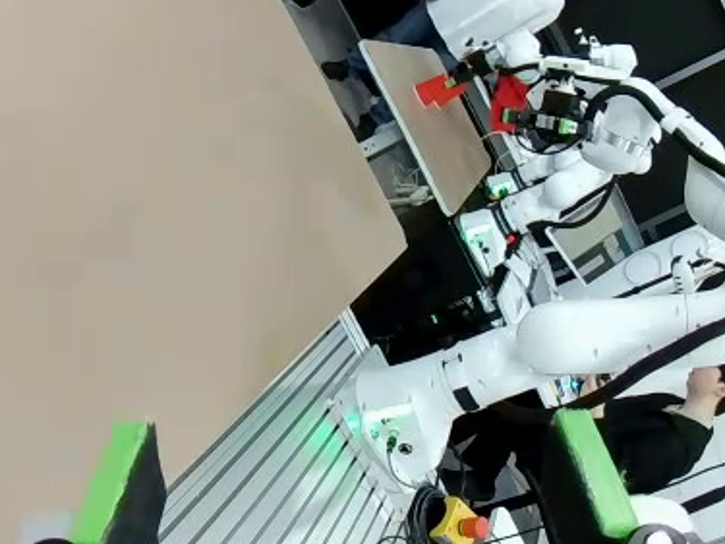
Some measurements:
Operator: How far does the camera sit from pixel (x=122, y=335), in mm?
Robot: About 535mm.
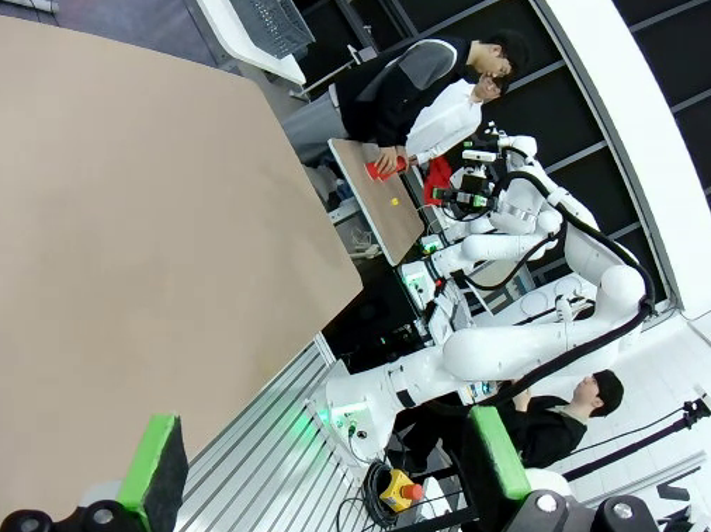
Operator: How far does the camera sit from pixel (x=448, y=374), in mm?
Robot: About 1006mm.
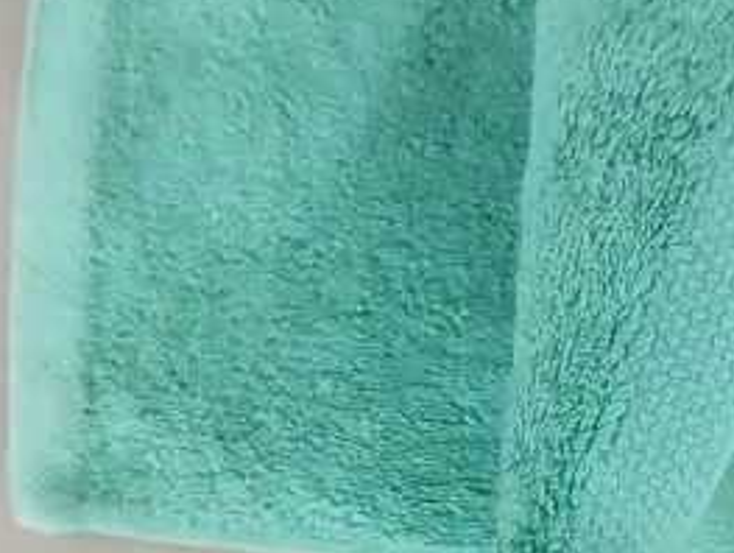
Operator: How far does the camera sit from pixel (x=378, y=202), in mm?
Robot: About 221mm.
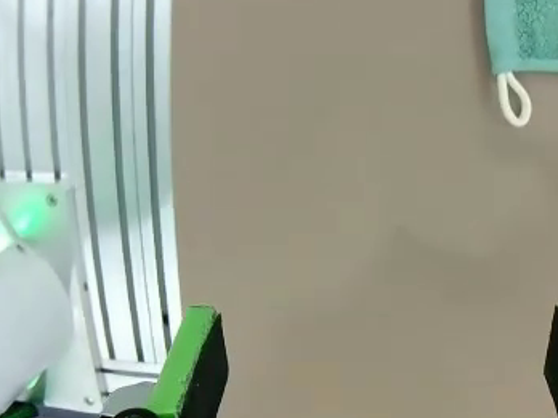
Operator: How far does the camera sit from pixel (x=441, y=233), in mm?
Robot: About 329mm.
